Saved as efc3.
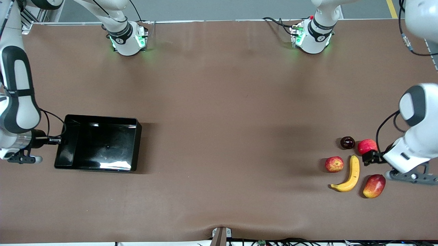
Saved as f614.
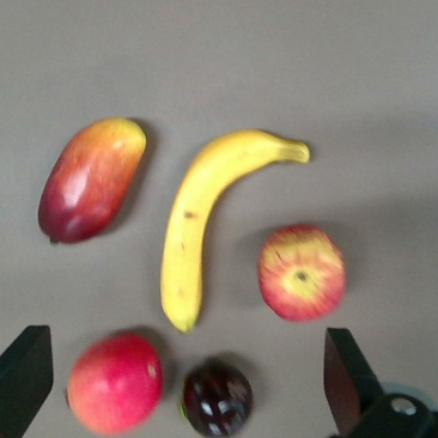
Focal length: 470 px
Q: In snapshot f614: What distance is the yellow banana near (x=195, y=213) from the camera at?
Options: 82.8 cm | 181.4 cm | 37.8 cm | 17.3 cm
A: 37.8 cm
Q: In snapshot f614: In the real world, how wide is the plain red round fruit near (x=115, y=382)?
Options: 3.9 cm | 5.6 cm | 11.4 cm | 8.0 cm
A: 8.0 cm
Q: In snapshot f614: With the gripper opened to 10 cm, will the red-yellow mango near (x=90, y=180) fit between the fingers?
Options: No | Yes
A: Yes
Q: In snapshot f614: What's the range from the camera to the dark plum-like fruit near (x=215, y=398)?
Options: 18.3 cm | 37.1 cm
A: 37.1 cm
